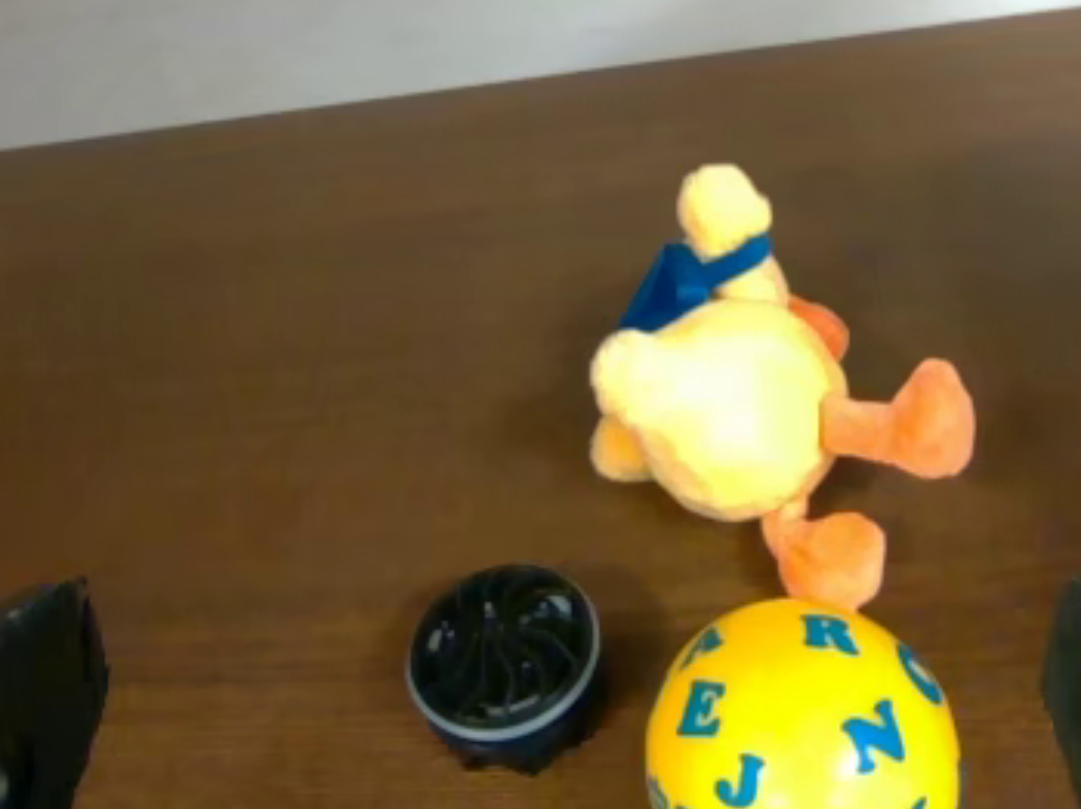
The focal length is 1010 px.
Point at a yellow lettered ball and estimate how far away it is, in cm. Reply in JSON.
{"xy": [801, 727], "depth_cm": 20.6}
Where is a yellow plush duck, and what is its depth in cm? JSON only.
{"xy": [733, 418], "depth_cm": 28.5}
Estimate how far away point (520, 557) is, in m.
0.317
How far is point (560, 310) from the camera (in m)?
0.422
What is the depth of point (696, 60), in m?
0.610
